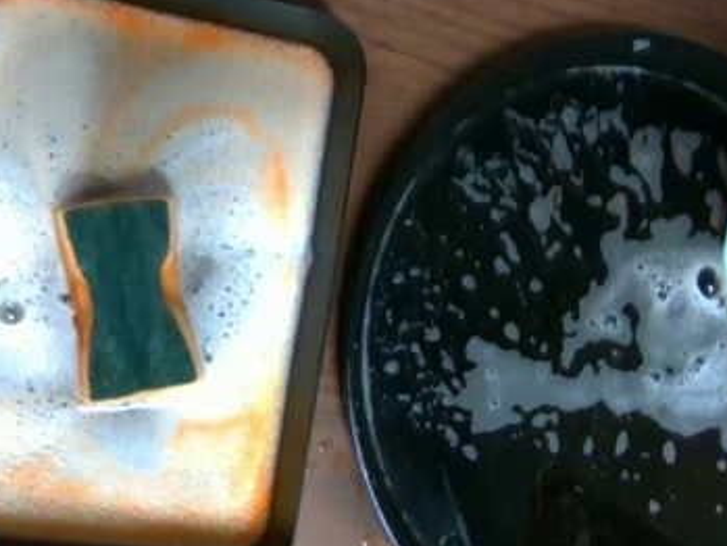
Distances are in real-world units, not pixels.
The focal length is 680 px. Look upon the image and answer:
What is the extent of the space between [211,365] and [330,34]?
175 mm

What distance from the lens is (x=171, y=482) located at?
12.46 inches

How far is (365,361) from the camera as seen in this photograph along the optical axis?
1.178 feet

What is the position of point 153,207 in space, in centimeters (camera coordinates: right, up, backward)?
(-9.4, 2.9, -29.2)

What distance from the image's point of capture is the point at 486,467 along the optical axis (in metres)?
0.39

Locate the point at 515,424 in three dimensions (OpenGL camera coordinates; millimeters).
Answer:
(82, -84, -395)

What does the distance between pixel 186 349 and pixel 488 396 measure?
0.18m

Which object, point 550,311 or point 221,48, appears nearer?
point 221,48

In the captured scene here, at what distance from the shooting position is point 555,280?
405 mm

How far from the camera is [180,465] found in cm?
31.8

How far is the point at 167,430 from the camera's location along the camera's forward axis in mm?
316

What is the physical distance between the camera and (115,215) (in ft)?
0.94

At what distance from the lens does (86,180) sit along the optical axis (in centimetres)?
30.5

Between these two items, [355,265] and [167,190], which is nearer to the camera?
[167,190]

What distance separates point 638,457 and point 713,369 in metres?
0.07

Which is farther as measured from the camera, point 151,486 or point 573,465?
point 573,465

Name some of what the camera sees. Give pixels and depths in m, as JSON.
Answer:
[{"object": "green sponge", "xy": [130, 296], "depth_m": 0.290}, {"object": "rectangular tray", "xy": [340, 199], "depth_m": 0.351}]

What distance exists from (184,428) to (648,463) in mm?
274
